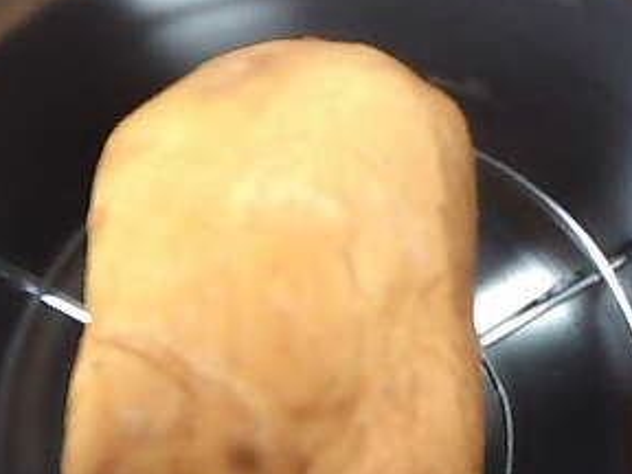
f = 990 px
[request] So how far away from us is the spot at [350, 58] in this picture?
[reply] about 11.0 cm
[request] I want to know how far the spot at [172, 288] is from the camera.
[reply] about 9.6 cm
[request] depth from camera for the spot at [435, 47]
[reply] about 14.5 cm
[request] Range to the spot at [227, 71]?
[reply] about 11.0 cm
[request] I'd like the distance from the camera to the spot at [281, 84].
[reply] about 10.7 cm
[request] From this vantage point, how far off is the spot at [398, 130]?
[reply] about 10.7 cm
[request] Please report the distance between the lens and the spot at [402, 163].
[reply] about 10.6 cm
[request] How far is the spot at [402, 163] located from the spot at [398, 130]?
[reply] about 0.4 cm
